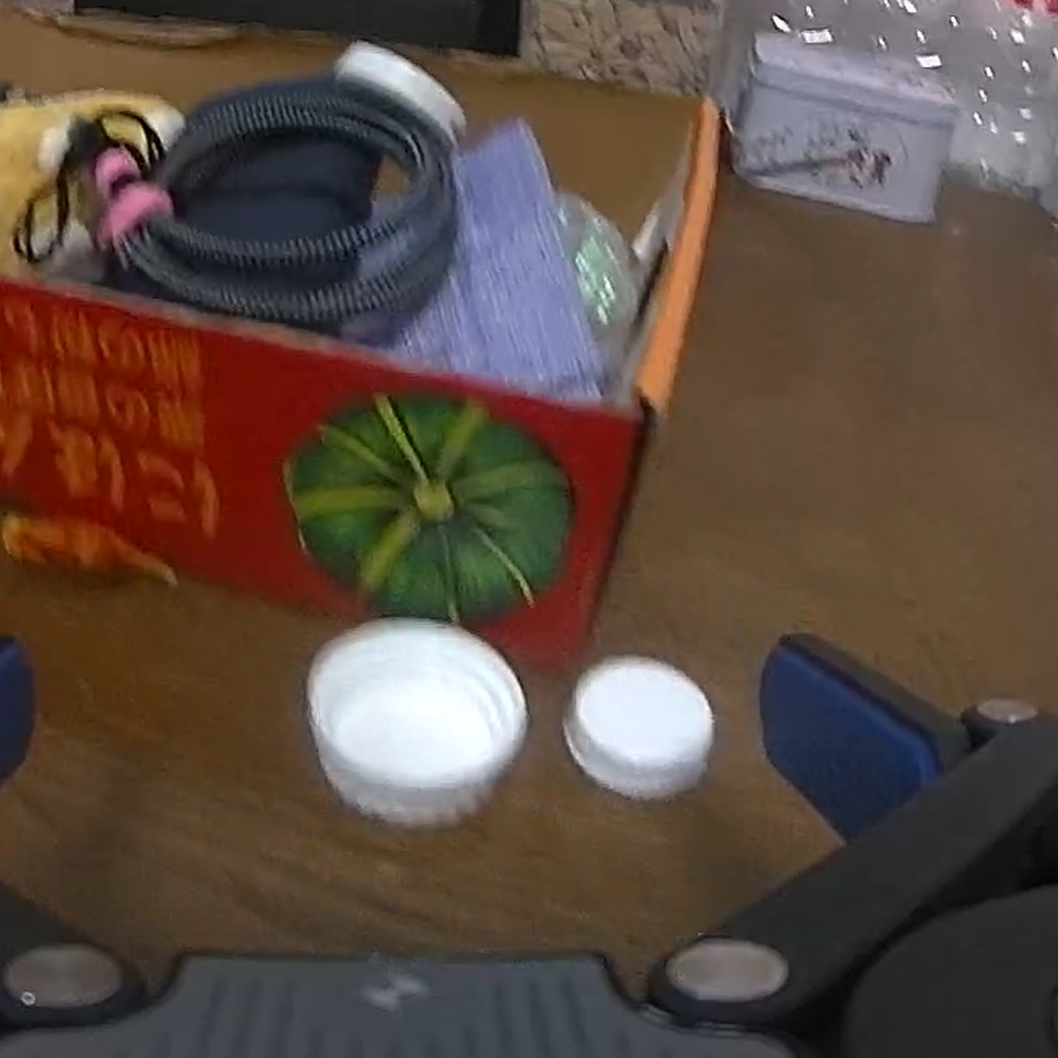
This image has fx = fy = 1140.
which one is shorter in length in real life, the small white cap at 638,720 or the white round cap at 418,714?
the small white cap
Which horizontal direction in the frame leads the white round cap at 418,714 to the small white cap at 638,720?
right
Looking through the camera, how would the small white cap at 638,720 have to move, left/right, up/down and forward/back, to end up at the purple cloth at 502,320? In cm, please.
left: 2.3cm, up: 8.2cm and forward: 5.9cm
